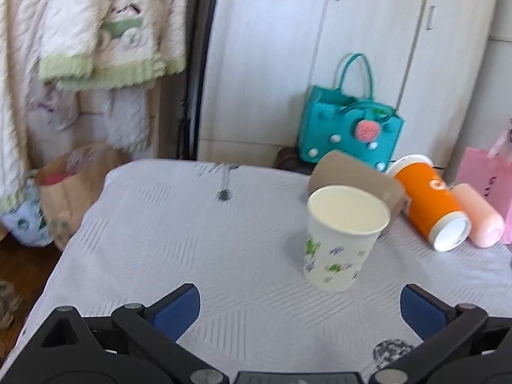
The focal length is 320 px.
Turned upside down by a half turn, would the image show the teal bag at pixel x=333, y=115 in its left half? yes
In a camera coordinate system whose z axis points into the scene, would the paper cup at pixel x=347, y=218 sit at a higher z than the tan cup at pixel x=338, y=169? no
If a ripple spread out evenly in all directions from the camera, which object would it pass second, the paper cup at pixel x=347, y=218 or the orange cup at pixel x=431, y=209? the orange cup
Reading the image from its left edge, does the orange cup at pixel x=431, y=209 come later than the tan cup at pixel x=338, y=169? yes
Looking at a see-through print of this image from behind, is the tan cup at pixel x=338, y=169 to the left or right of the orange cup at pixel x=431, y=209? right
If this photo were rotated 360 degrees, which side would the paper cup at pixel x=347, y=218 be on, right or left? right
